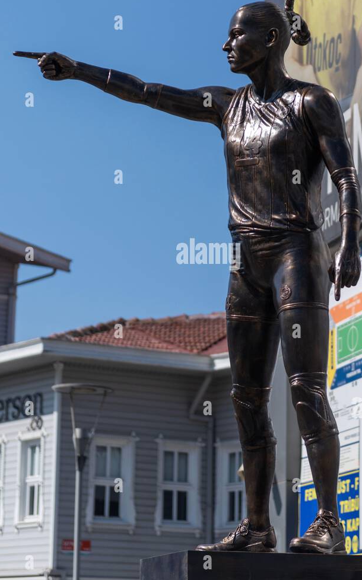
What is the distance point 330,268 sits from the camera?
5779mm

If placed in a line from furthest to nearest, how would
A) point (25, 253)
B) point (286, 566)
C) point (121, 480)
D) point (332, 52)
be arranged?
point (25, 253)
point (121, 480)
point (332, 52)
point (286, 566)

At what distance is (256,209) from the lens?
6.04m

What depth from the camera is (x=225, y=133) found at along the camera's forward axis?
20.8 feet

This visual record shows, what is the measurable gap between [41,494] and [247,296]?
21.8m

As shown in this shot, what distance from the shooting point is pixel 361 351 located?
15.2 m

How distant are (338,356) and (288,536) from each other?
291 centimetres

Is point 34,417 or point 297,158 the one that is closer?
point 297,158

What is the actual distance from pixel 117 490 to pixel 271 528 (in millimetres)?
20297

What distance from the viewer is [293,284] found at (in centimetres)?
586

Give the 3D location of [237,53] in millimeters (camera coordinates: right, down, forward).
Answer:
(269, -1138, 6153)

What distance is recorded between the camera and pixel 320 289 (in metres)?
5.89

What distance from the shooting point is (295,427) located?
18.0 meters

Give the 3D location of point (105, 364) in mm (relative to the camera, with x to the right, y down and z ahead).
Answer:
(-1650, 1638, 28302)

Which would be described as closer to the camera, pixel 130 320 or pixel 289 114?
pixel 289 114

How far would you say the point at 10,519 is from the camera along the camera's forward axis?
2805cm

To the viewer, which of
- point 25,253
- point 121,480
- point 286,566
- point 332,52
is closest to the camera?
point 286,566

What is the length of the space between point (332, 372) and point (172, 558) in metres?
10.7

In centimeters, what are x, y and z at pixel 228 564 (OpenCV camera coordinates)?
(20, 117, 546)

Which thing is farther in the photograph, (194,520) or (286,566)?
(194,520)

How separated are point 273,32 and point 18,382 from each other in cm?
2345

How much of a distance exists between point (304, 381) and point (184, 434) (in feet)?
76.3

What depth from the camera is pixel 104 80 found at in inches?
254
